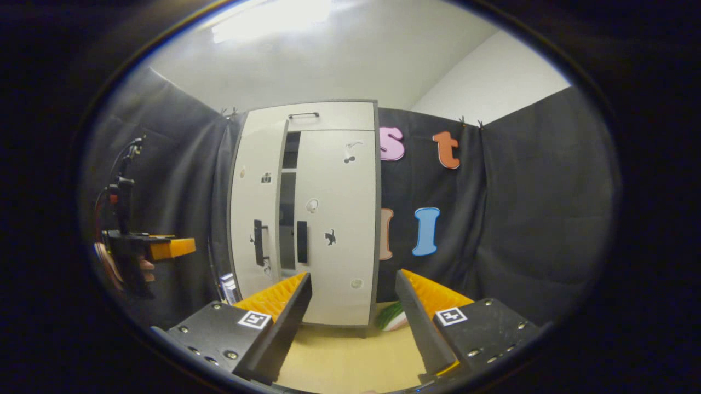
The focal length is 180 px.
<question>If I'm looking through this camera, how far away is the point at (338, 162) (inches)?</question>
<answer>It's 21.9 in away.</answer>
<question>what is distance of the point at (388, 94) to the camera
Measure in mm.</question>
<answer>Around 1997 mm.</answer>
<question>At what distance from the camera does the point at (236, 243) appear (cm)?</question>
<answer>The camera is 50.5 cm from the point at (236, 243).</answer>
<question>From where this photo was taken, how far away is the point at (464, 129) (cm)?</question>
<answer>Depth: 95.2 cm.</answer>
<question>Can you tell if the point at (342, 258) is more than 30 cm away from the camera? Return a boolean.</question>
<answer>True</answer>
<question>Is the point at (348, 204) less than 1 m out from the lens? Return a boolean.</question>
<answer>True</answer>
